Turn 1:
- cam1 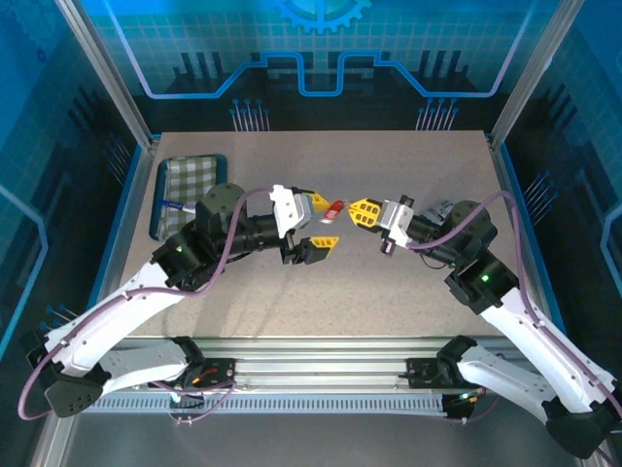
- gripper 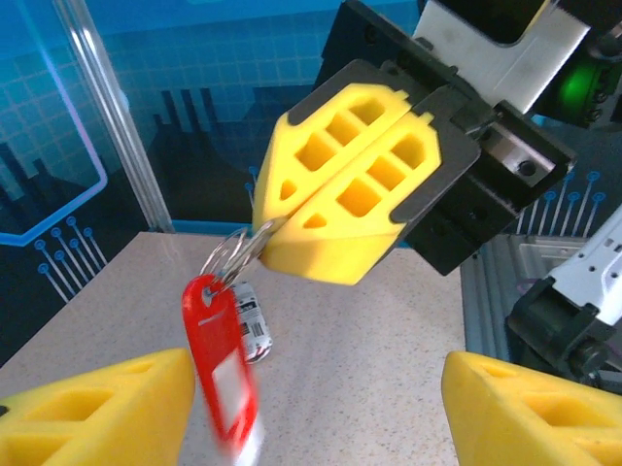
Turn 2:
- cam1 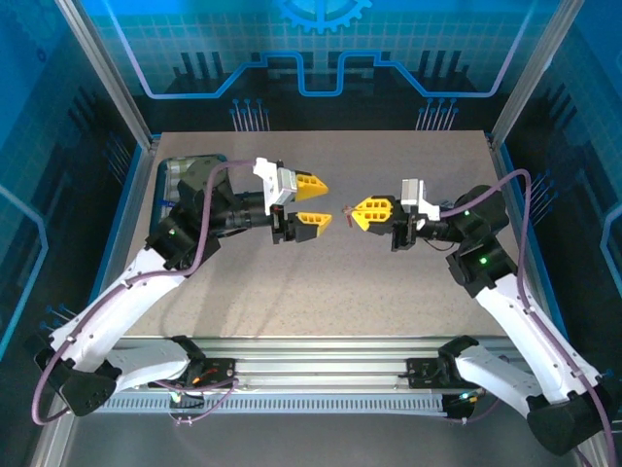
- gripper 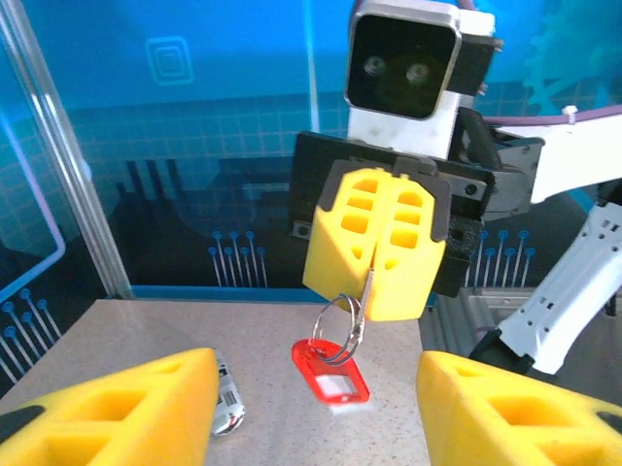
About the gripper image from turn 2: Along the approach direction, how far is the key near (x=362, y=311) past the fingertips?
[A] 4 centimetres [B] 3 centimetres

B

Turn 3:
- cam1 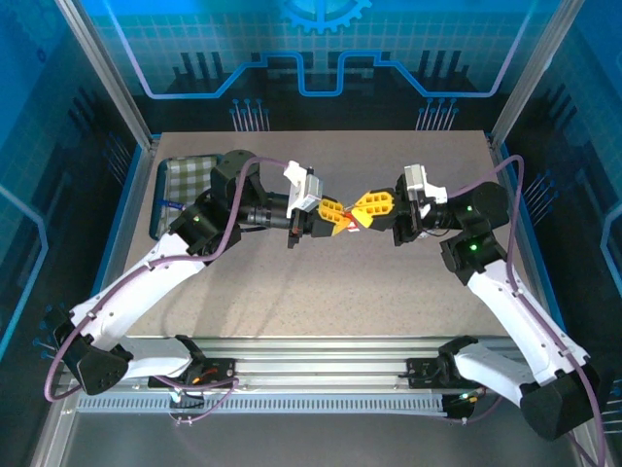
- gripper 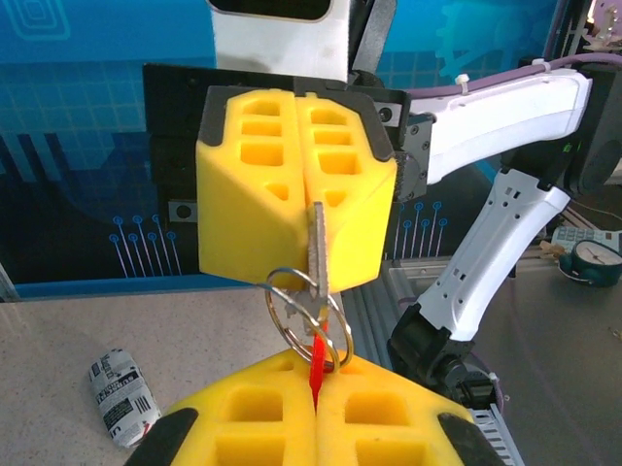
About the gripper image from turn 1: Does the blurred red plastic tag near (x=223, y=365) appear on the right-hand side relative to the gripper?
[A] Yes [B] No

B

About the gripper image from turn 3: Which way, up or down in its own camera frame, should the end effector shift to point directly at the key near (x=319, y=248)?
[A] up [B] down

A

